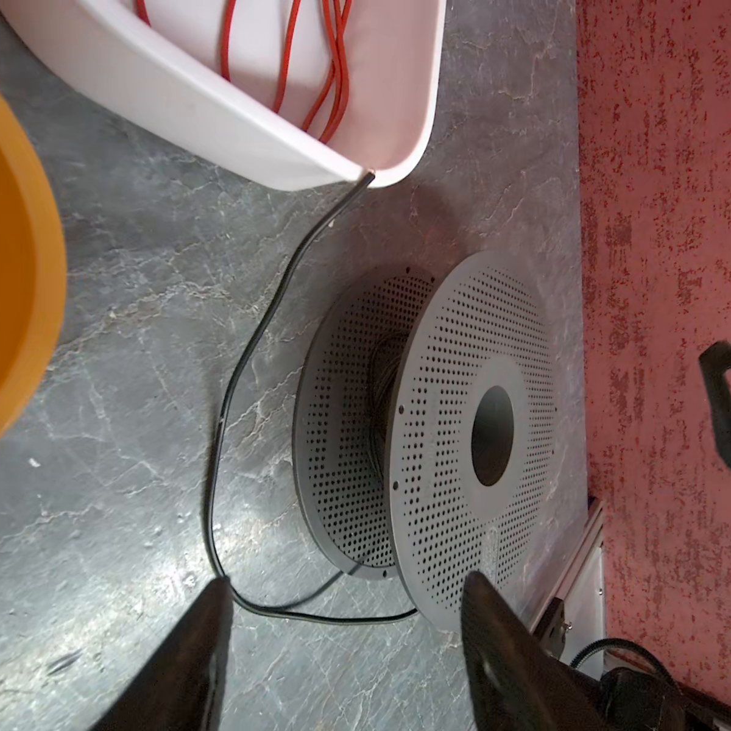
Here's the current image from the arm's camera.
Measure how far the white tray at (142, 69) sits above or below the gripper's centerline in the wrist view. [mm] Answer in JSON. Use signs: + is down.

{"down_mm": -104}

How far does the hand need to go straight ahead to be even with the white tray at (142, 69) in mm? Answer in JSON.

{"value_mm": 72}

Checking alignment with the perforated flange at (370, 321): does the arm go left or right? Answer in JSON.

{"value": "right"}

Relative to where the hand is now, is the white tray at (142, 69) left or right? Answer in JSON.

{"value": "left"}

